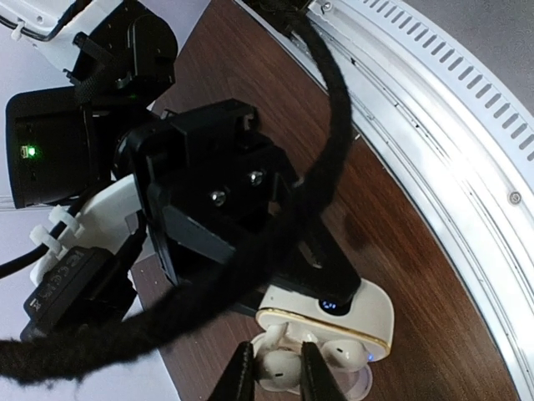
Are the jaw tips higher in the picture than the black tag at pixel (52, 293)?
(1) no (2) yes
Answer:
1
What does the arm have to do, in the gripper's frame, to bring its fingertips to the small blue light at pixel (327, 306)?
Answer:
Right 0.7 inches, then up 0.5 inches, then forward 0.5 inches.
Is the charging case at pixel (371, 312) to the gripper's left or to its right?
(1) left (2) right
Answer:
2
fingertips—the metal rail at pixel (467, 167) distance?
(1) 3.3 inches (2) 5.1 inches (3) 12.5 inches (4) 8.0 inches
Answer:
4
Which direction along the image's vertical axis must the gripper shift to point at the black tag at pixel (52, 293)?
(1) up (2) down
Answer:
1
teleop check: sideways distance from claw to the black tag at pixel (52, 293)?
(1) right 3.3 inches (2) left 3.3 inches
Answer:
2
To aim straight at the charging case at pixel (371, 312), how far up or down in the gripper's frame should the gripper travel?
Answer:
Up 0.5 inches.
